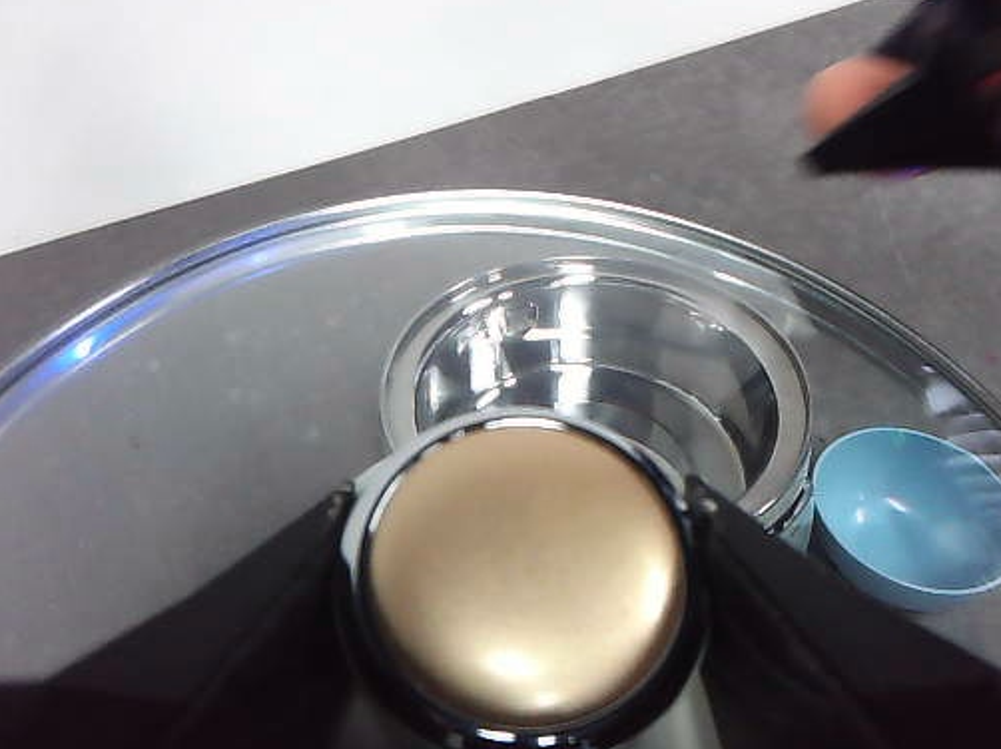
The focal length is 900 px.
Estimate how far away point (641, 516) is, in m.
0.106
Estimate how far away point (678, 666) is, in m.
0.098
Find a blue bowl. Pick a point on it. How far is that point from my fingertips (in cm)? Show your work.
Where the fingertips would meet: at (520, 508), depth ≈ 13.3 cm
Blue bowl: at (920, 524), depth ≈ 55.1 cm
Forward = object depth - fingertip depth = 55.1 - 13.3 = 41.8 cm
Right of the fingertips ≈ 24.2 cm
Down from the fingertips ≈ 9.4 cm
Straight-line distance = sqrt(forward^2 + right^2 + down^2) = sqrt(41.8^2 + 24.2^2 + 9.4^2) = 49.2 cm
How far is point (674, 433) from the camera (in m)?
0.541
